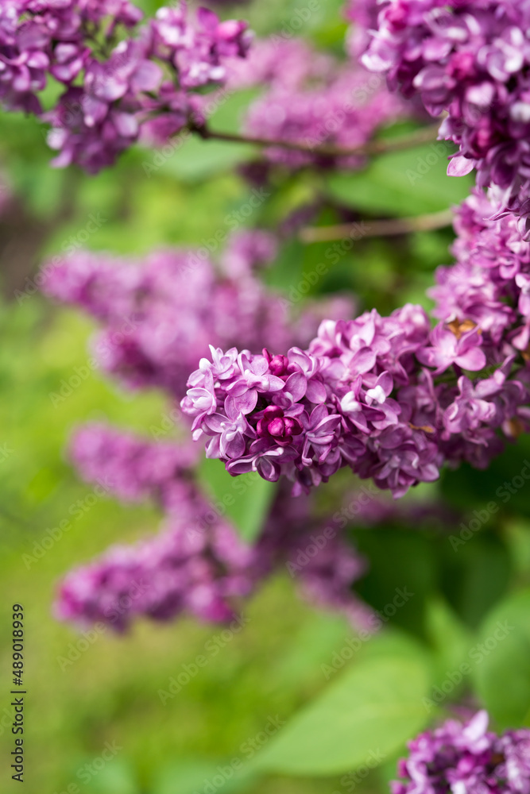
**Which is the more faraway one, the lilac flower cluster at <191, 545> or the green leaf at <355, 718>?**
the lilac flower cluster

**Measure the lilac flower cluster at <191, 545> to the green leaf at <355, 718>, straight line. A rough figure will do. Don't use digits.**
fourteen centimetres

